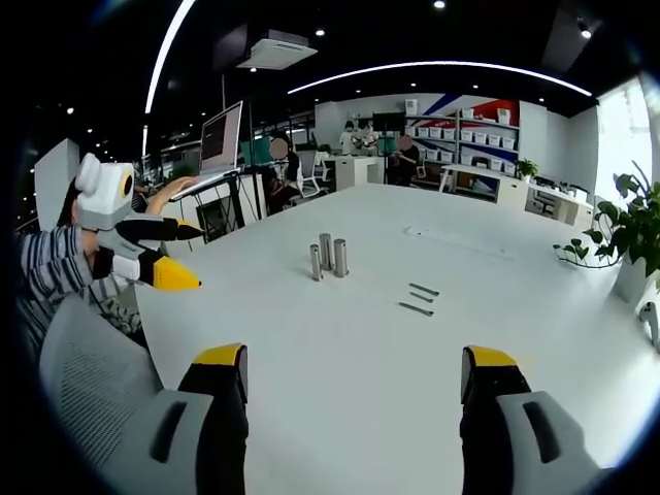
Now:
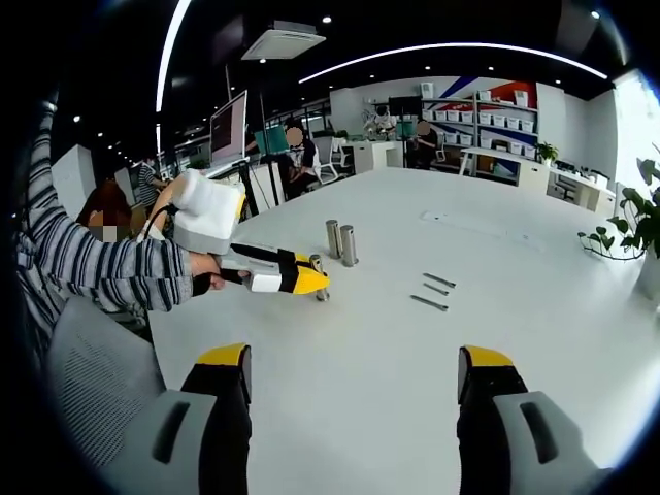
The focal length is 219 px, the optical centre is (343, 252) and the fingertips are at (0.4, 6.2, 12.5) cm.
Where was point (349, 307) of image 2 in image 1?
[339, 314]
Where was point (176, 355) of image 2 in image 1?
[169, 361]
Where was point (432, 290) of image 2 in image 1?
[418, 298]
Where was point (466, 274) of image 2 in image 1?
[449, 285]
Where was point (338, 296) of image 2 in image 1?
[329, 304]
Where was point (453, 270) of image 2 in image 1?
[437, 280]
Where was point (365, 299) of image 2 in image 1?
[357, 306]
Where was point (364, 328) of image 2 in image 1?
[357, 332]
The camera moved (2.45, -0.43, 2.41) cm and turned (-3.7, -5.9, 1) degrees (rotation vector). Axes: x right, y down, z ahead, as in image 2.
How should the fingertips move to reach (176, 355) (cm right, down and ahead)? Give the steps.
Same point in image 1: (169, 361)
Lens distortion: too large to triangulate
Estimated depth ~ 20.5 cm
Right of the camera ~ -22.5 cm
Down from the camera ~ 13.8 cm
From the fingertips = (right, down, depth) - fingertips = (-22.5, 13.8, 20.5) - (0.4, 6.2, 12.5) = (-22.9, 7.6, 8.0) cm
Between the fingers? no
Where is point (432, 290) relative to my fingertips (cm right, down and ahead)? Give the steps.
Same point in image 1: (418, 298)
Lens distortion: too large to triangulate
Estimated depth ~ 28.0 cm
Right of the camera ~ 12.2 cm
Down from the camera ~ 5.2 cm
From the fingertips = (right, down, depth) - fingertips = (12.2, 5.2, 28.0) - (0.4, 6.2, 12.5) = (11.8, -1.0, 15.5) cm
Between the fingers? no
